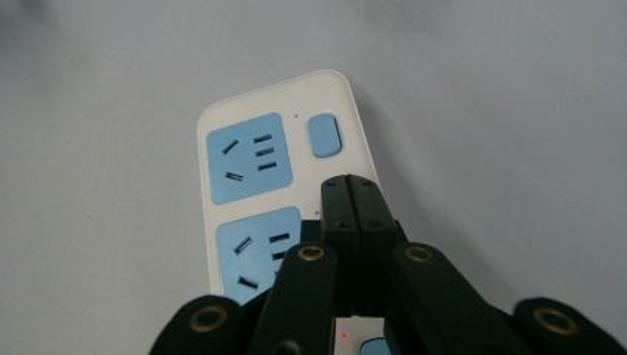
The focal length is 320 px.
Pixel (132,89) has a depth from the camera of 7.8 in.
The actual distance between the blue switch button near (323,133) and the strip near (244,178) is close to 1.4 in.
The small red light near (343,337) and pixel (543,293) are 3.3 in apart.
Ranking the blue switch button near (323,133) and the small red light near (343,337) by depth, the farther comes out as the blue switch button.
